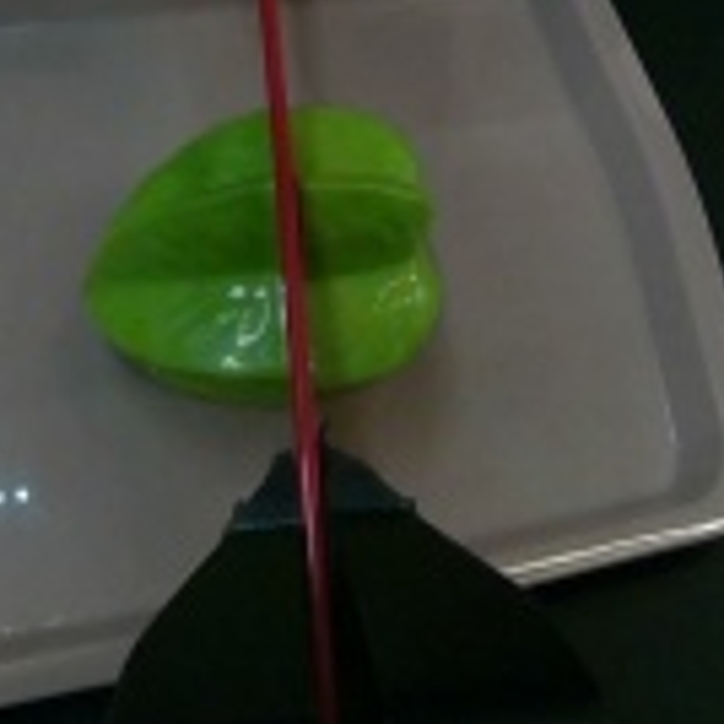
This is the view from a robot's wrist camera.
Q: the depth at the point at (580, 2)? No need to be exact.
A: Roughly 234 mm.
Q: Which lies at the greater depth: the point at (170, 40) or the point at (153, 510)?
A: The point at (170, 40).
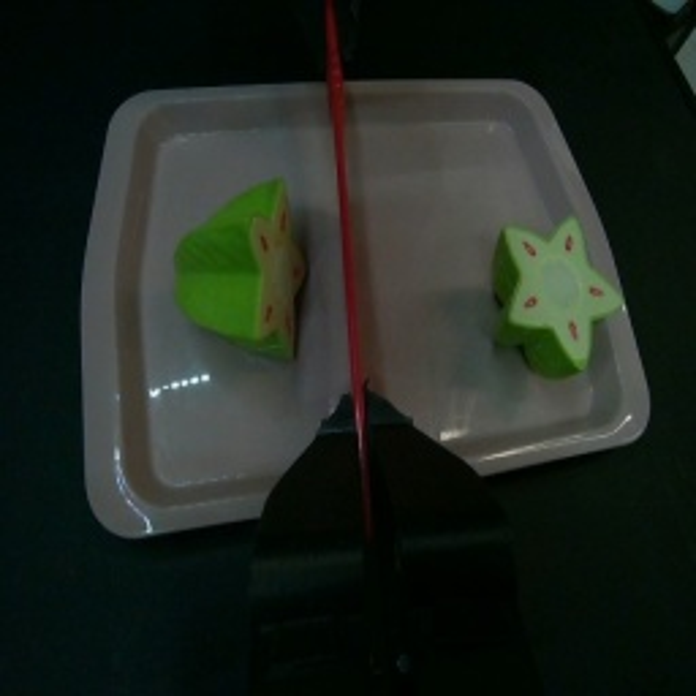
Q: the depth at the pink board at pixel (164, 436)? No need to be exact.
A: Roughly 146 mm.
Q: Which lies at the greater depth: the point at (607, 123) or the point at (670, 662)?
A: The point at (607, 123).
